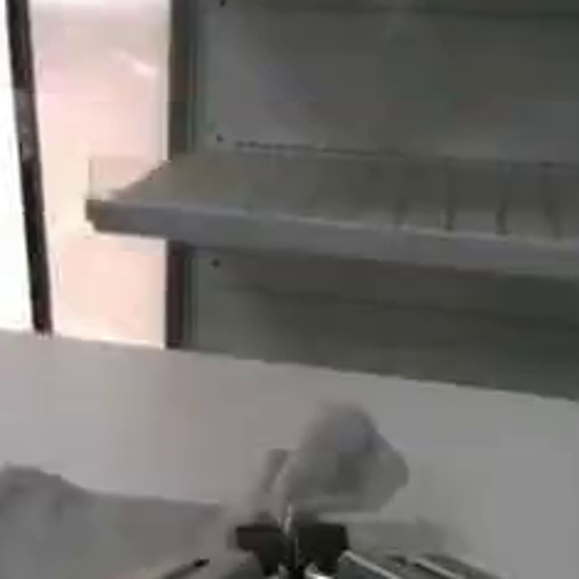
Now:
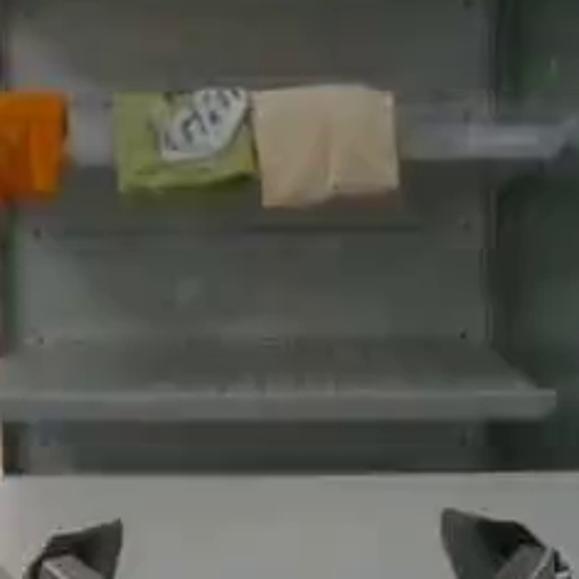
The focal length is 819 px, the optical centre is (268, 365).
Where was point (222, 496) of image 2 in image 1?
[542, 443]
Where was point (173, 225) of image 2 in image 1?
[399, 0]
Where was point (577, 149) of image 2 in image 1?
out of view
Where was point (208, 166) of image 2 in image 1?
out of view
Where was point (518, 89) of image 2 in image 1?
out of view
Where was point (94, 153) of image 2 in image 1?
out of view
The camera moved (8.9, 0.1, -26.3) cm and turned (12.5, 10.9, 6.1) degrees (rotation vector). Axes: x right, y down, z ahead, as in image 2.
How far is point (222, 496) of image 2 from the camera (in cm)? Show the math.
In image 1: (542, 443)
Lens distortion: small
With the camera's turn undone = (542, 443) rotated by (-12.5, -10.9, -6.1) degrees = (401, 600)
Shift in x = 401 - 222 = 179 px
Pixels from centre = 401 - 268 = 133 px
Depth = (focal length × move right - pixels from centre × move ahead) / shift = (819 × 8.9 - 133 × (-26.3)) / 179 = (7289.1 - (-3497.9)) / 179 = 10787 / 179 = 60.3 cm
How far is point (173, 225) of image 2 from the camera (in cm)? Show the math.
In image 1: (399, 0)
Lens distortion: small
With the camera's turn undone = (399, 0) rotated by (-12.5, -10.9, -6.1) degrees = (211, 197)
Shift in x = 211 - 173 = 38 px
Pixels from centre = 211 - 268 = -57 px
Depth = (focal length × move right - pixels from centre × move ahead) / shift = (819 × 8.9 - (-57) × (-26.3)) / 38 = (7289.1 - 1499.1) / 38 = 5790 / 38 = 152.4 cm
